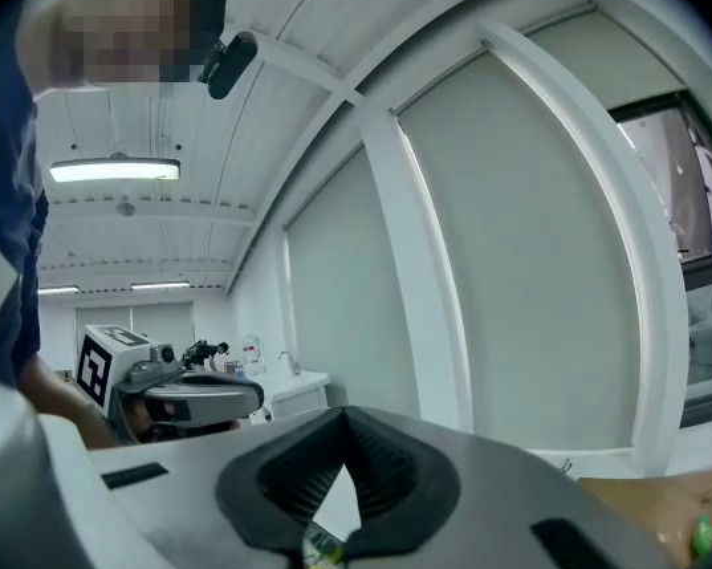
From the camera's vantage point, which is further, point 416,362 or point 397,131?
point 397,131

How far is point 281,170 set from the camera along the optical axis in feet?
5.69

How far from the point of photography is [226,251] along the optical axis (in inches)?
128.46

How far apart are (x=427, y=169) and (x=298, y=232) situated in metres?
1.51

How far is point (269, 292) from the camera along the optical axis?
7.835 feet

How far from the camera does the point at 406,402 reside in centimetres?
108.9

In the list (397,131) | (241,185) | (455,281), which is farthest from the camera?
(241,185)

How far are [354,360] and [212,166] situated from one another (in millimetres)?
2270

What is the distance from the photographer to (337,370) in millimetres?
1582

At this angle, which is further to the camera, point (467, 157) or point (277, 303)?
point (277, 303)

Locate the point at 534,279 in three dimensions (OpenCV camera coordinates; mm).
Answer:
(741, -36, 680)

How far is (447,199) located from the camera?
0.98 metres

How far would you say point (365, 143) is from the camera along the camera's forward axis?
1.22 metres

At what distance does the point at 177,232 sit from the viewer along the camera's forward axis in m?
2.32

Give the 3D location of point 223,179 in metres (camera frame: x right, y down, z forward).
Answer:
(-1.413, -1.162, 1.818)

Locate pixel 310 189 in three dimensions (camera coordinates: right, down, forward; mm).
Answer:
(-447, -969, 1915)

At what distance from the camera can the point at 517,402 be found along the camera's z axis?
2.195 ft

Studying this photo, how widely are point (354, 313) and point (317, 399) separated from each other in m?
0.74

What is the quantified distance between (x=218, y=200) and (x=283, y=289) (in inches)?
54.93

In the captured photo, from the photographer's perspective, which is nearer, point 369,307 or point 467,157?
point 467,157

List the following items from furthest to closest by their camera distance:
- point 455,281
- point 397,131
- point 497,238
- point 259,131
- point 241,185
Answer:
point 241,185 → point 259,131 → point 397,131 → point 455,281 → point 497,238

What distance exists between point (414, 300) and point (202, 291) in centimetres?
454.0

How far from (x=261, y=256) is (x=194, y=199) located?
1.15 meters
